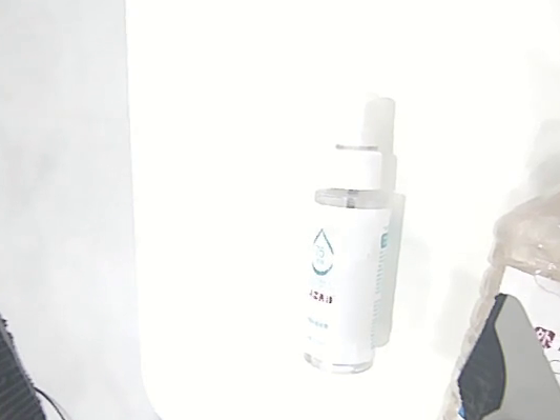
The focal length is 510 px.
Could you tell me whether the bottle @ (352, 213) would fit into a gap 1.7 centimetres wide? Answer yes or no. no
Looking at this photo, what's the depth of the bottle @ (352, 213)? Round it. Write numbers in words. twenty-five centimetres
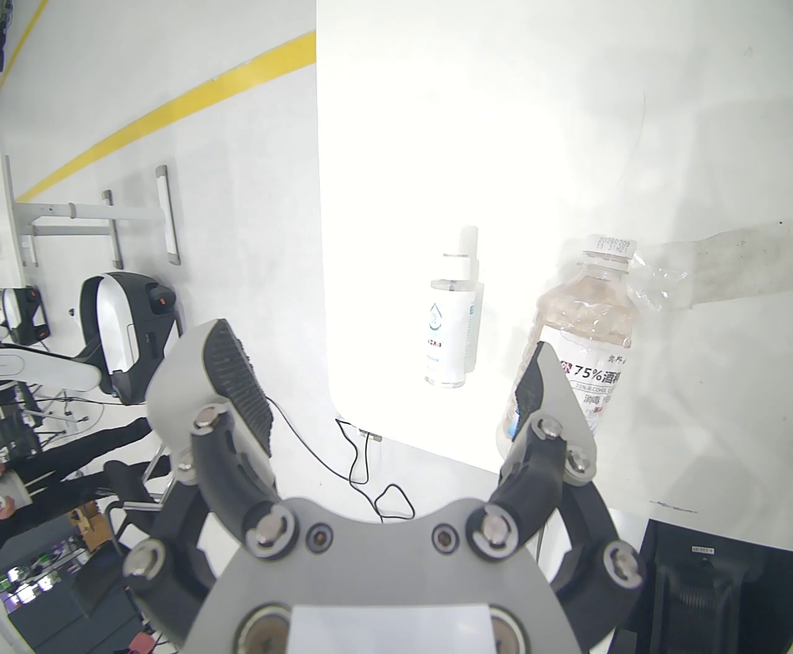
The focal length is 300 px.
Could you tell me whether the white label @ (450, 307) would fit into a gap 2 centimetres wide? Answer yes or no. no
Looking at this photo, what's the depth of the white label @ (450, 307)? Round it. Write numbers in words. twenty-five centimetres
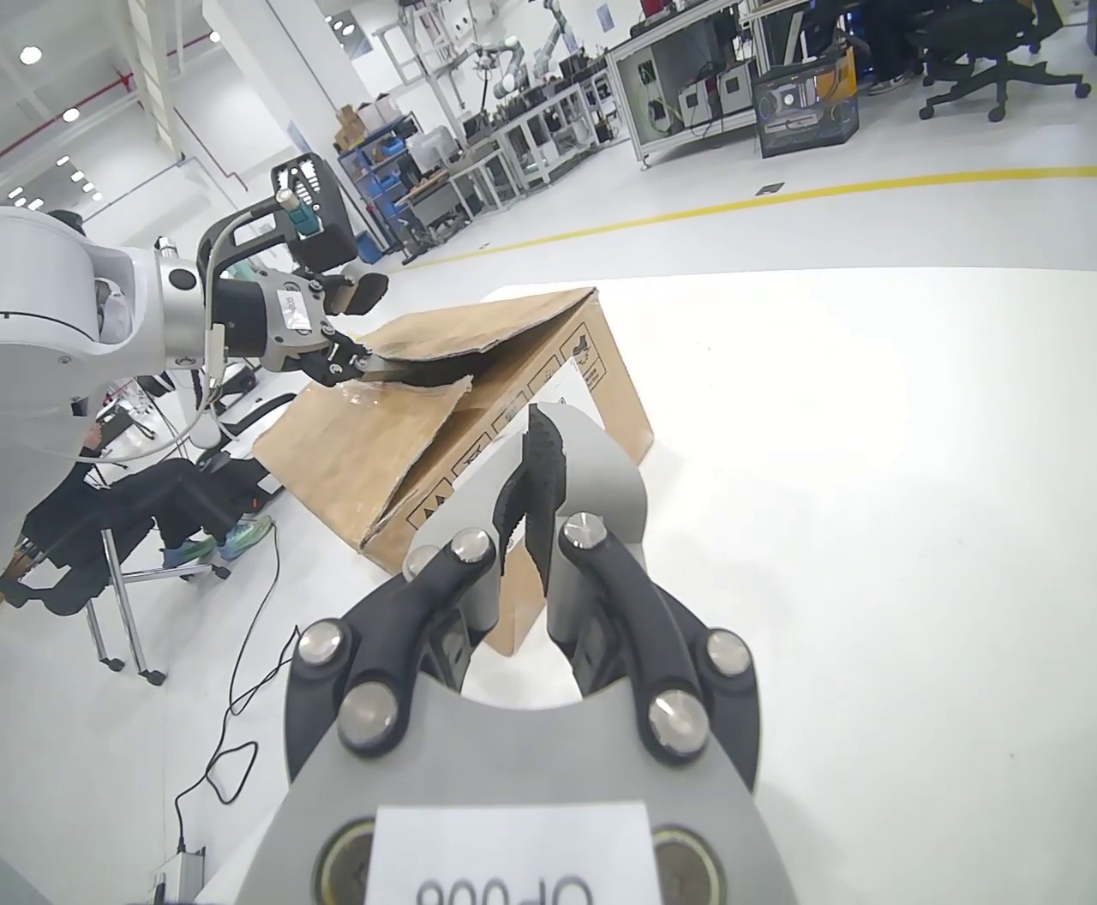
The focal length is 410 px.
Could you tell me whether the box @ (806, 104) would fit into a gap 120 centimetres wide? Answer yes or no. yes
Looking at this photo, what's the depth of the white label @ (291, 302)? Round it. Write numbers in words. thirty-two centimetres
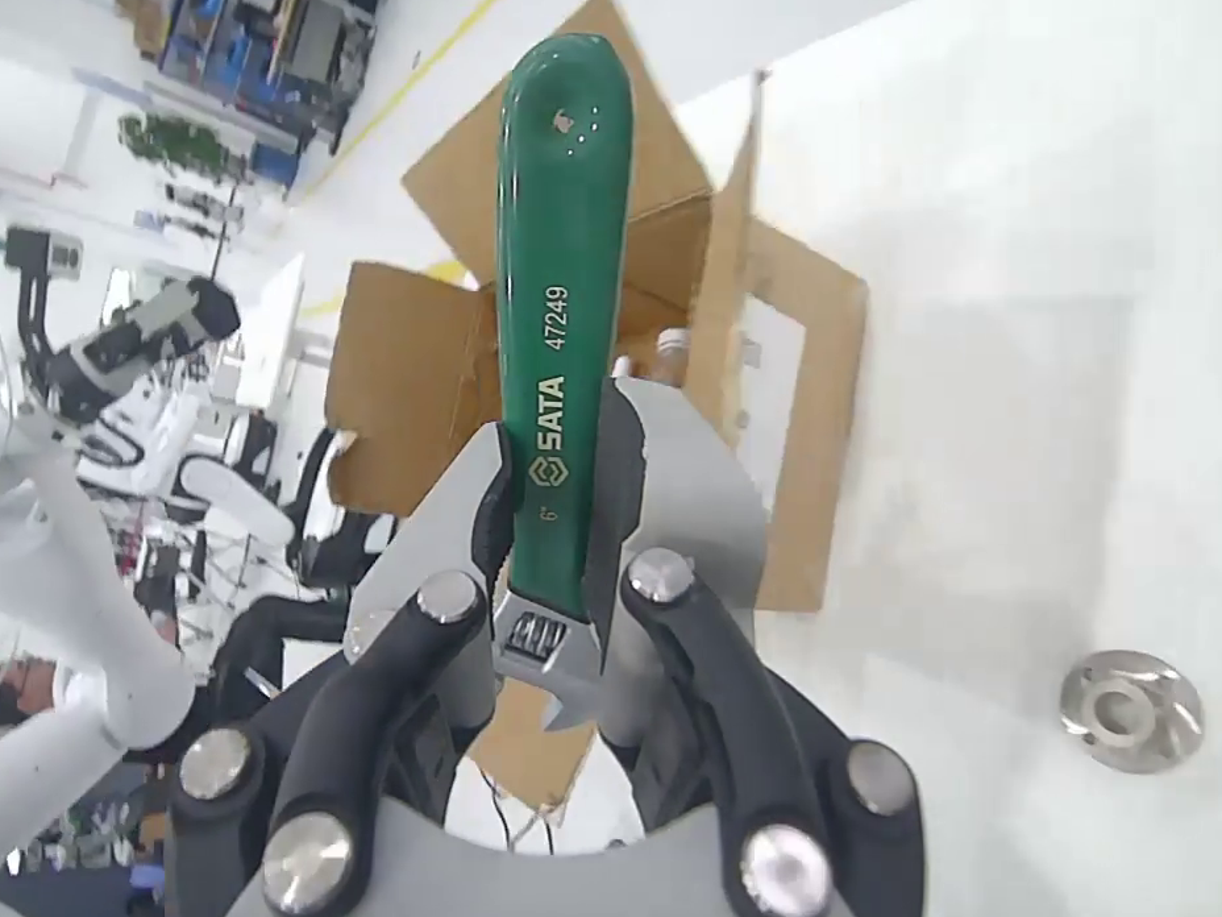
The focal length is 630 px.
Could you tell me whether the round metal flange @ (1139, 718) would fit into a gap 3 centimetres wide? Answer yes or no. no
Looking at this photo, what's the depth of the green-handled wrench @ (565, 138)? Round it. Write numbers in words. nine centimetres
